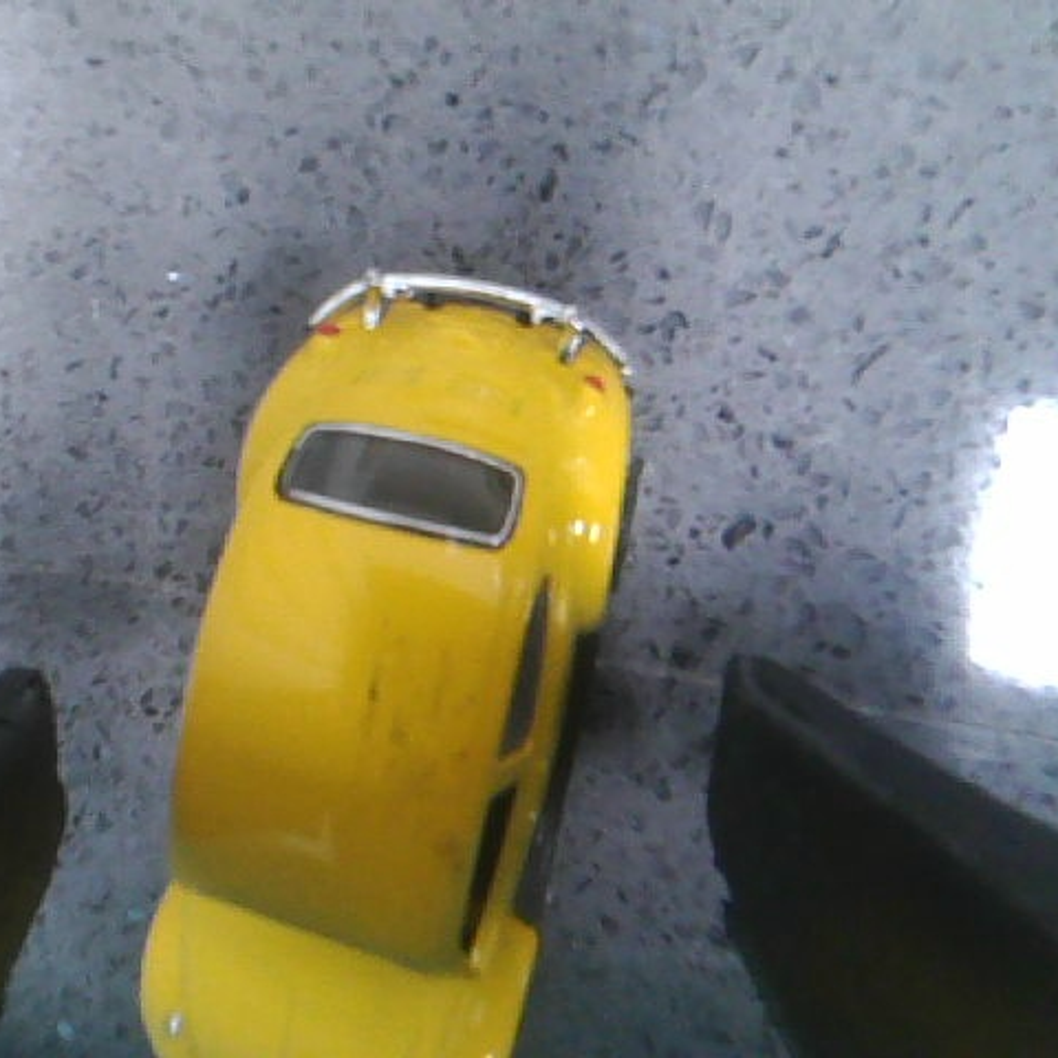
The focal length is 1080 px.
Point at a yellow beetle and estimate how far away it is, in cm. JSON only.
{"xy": [411, 585], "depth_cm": 10.7}
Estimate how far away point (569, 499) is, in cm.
11.4
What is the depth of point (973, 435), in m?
0.125
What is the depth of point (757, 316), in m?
0.130
